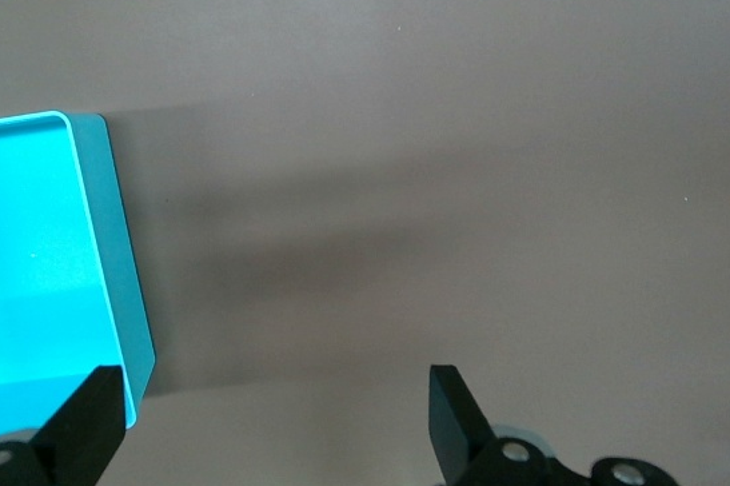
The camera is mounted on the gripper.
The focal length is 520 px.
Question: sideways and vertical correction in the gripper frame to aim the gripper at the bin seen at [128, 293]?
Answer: 7.2 inches left, 3.7 inches down

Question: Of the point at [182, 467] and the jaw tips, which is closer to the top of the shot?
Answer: the jaw tips

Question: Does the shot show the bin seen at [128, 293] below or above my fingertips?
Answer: above

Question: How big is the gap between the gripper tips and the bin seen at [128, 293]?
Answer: about 16.9 inches

